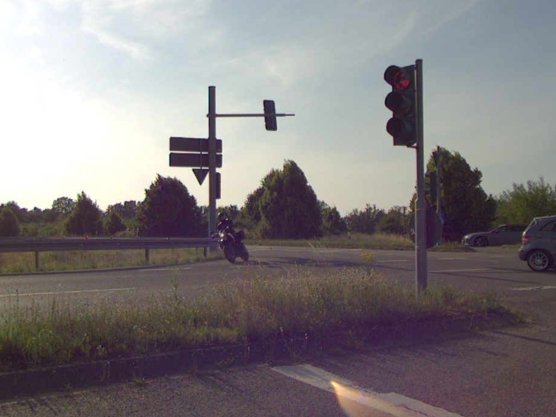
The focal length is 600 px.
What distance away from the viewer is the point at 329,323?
288 inches

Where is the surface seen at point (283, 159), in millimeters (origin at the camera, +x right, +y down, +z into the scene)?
(420, -4629, 59582)

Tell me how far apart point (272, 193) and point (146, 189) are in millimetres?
16727

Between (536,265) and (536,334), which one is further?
(536,265)

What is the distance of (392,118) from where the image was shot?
30.1 feet

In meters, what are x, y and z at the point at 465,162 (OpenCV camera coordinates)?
(14.80, -3.53, 50.77)

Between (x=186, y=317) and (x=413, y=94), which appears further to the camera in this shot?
(x=413, y=94)

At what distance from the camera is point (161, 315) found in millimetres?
6712

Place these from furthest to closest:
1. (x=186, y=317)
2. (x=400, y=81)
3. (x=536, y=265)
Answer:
(x=536, y=265) → (x=400, y=81) → (x=186, y=317)

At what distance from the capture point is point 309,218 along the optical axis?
5734 cm

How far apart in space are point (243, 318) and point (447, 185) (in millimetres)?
44630

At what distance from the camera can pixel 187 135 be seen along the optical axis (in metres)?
26.9

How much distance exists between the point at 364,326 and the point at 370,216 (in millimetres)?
68256

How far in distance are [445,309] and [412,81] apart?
3320 millimetres

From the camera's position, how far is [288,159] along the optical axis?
5904 centimetres

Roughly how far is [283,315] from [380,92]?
3.73m

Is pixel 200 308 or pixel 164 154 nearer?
pixel 200 308

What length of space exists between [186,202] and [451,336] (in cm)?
6000

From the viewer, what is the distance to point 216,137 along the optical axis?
2744 centimetres

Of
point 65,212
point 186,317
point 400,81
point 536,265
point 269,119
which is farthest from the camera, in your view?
point 65,212

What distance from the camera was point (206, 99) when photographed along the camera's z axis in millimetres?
26980

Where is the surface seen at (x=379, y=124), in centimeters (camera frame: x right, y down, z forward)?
(145, -118, 911)

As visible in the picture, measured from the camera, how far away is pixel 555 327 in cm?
863
